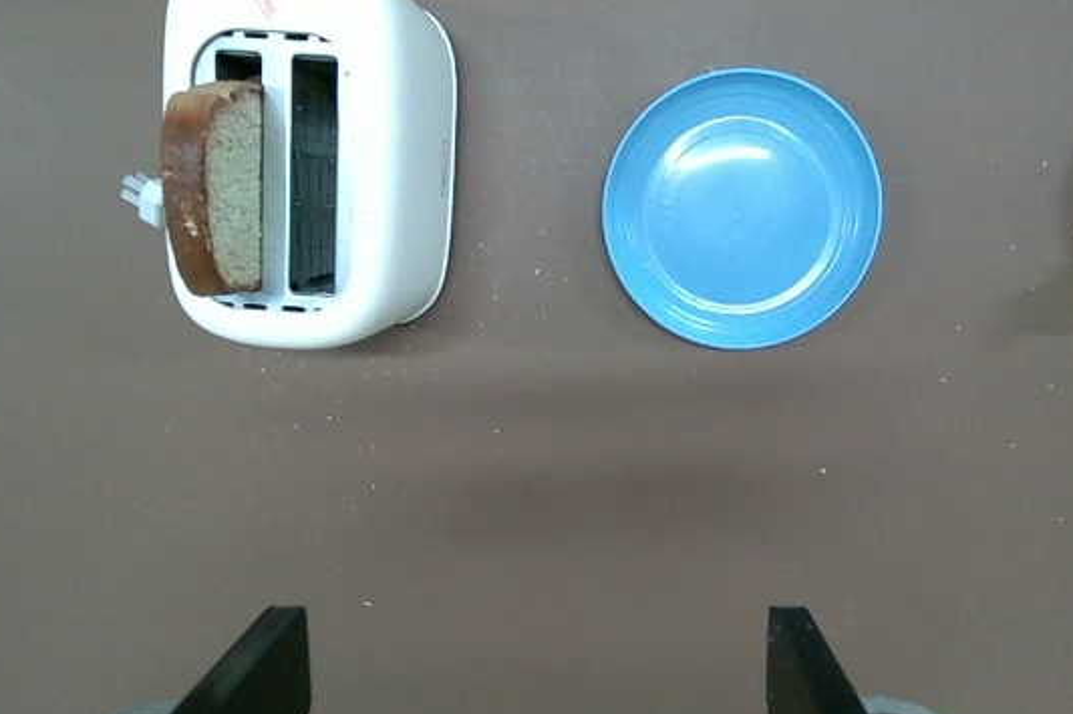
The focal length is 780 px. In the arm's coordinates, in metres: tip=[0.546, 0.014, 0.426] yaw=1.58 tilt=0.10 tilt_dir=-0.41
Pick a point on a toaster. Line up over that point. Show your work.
Toaster: pixel (353, 63)
Where the gripper would land: (599, 310)
Error right in the picture ≈ -0.124 m
Error up in the picture ≈ 0.161 m
Picture right, in the arm's axes = (cos(yaw), sin(yaw)) = (cos(1.58), sin(1.58)) = (-0.009, 1.000)
Picture up, in the arm's axes = (-sin(yaw), cos(yaw)) = (-1.000, -0.009)
Move = error right × picture right + error up × picture up = -0.124 × (-0.009, 1.000) + 0.161 × (-1.000, -0.009) = (-0.160, -0.125) m
New position = tip + move = (0.546, 0.014) + (-0.160, -0.125) = (0.386, -0.111) m
Length of the move = √((-0.160)² + (-0.125)²) = 0.203 m
Lined up before the move (within 0.02 m)? 0.203 ≥ 0.02, so no
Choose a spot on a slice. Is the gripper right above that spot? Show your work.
Slice: pixel (210, 143)
Where the gripper would land: (599, 310)
Error right in the picture ≈ -0.172 m
Error up in the picture ≈ 0.117 m
Picture right, in the arm's axes = (cos(yaw), sin(yaw)) = (cos(1.58), sin(1.58)) = (-0.009, 1.000)
Picture up, in the arm's axes = (-sin(yaw), cos(yaw)) = (-1.000, -0.009)
Move = error right × picture right + error up × picture up = -0.172 × (-0.009, 1.000) + 0.117 × (-1.000, -0.009) = (-0.115, -0.173) m
New position = tip + move = (0.546, 0.014) + (-0.115, -0.173) = (0.431, -0.159) m
Length of the move = √((-0.115)² + (-0.173)²) = 0.208 m
Lined up (within 0.02 m)? 0.208 ≥ 0.02, so no
